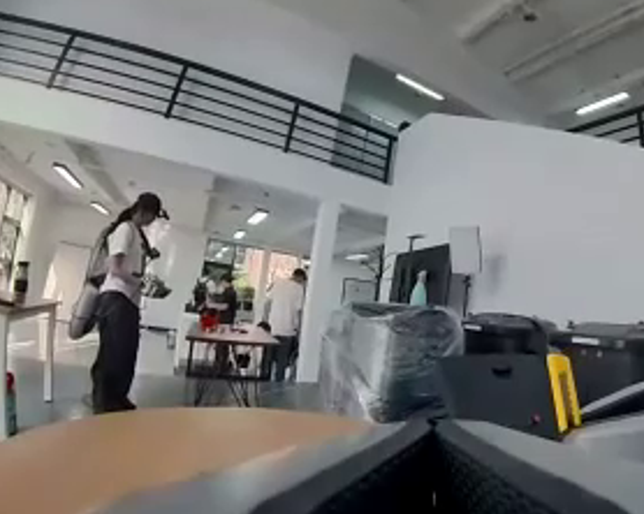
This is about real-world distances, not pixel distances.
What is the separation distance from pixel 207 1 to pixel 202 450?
17.103 ft

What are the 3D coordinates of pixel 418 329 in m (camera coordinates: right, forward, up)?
(0.398, 1.432, -0.315)

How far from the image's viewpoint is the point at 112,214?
21.130 feet

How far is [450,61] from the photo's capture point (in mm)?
5412

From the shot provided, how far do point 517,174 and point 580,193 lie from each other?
0.675 metres

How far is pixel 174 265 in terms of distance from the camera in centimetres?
744.9

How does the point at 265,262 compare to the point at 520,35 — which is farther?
the point at 265,262

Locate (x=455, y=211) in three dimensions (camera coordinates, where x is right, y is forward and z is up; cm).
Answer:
(130.9, 329.5, 46.2)

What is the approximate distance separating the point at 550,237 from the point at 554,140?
82.1 cm

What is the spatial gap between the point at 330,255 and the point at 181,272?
4.323 m

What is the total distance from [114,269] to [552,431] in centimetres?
274.4

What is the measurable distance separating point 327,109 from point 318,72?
23.49 inches

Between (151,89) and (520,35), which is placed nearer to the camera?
(151,89)

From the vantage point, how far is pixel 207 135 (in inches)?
159.34

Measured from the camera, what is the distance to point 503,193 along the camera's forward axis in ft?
8.889

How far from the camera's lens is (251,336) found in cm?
253.3

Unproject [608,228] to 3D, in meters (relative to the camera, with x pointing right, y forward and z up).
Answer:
(1.815, 1.747, 0.195)

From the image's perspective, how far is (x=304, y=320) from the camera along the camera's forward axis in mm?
4274

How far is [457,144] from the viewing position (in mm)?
3451

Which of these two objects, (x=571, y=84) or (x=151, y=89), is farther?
(x=571, y=84)

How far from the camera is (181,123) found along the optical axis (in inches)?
155.33

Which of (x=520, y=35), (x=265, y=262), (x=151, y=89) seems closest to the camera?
(x=151, y=89)

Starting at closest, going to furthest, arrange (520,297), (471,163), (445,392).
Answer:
1. (445,392)
2. (520,297)
3. (471,163)
